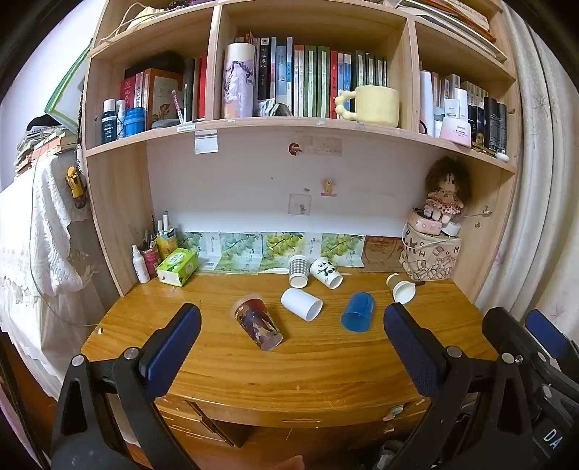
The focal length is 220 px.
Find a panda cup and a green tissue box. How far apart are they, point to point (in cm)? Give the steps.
Panda cup: at (326, 273), depth ≈ 62.7 cm
Green tissue box: at (178, 266), depth ≈ 60.8 cm
Difference across the image ≈ 44.3 cm
Depth difference = 62.7 − 60.8 = 1.9 cm
Total distance = √(difference across the image² + depth difference²) = √(44.3² + 1.9²) = 44.3 cm
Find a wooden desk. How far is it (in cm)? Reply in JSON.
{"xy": [290, 369], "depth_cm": 39.4}
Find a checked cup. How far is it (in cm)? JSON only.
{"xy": [299, 271], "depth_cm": 62.9}
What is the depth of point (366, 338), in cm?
46.4
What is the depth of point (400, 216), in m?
0.72
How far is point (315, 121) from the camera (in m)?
0.34
